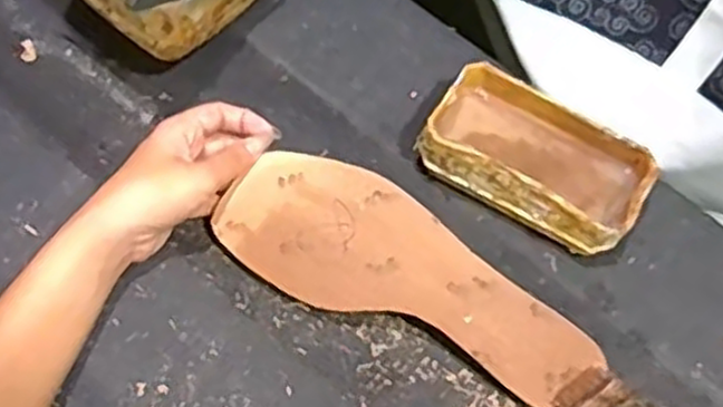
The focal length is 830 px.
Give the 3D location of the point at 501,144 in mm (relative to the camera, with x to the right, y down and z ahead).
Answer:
(85, -36, 518)

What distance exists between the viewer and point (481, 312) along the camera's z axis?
1.558 ft

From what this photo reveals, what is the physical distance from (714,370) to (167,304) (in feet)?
1.020

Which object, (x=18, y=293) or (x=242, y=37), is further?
(x=242, y=37)

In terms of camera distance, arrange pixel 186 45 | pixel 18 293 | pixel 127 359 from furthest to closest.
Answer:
pixel 186 45 > pixel 127 359 > pixel 18 293

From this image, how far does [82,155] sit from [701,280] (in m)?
0.381

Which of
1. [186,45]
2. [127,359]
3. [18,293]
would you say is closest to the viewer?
[18,293]

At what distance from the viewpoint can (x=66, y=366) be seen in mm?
418

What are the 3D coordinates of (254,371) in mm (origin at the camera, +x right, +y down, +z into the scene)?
(-59, 93, 452)

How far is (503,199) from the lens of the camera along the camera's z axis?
48.7 cm

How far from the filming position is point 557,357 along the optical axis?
47.7cm

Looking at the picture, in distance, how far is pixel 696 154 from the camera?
63.7cm

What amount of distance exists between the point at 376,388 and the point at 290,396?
5.1 centimetres

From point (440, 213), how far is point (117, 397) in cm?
21.9

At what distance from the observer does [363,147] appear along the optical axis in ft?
1.728

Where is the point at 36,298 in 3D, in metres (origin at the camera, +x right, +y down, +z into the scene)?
(-0.166, 0.048, 0.407)

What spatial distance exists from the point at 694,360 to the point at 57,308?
1.155 ft

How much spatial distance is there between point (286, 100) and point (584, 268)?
8.38 inches

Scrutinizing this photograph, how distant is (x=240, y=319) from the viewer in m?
0.468

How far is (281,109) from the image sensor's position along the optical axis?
0.541 metres

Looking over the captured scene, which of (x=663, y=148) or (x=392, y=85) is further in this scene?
(x=663, y=148)

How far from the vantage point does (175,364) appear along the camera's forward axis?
1.475 ft
